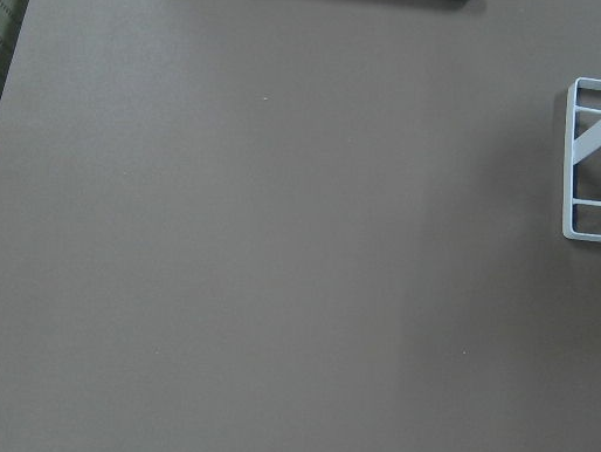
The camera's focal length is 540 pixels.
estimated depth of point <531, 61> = 46.4 centimetres
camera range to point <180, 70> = 46.8 centimetres
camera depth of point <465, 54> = 46.6 centimetres
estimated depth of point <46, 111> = 46.2 centimetres
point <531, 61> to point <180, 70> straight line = 29.7 centimetres
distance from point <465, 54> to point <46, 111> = 35.8 centimetres
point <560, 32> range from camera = 46.9 centimetres
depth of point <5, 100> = 46.5 centimetres
